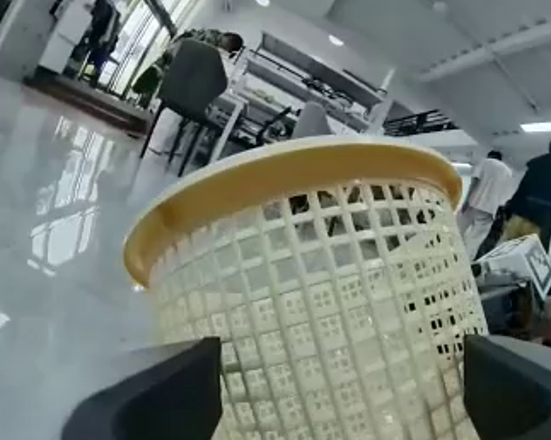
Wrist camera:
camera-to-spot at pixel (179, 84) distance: 5.1 ft
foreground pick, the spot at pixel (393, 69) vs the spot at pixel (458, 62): The spot at pixel (458, 62)
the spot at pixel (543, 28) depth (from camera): 4.1 ft
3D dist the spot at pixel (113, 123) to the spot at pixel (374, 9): 11.9 ft
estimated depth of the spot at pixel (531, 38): 4.7 ft
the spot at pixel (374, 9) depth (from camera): 8.9 ft
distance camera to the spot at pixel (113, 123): 9.7 ft
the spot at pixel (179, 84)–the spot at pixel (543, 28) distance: 10.8 ft
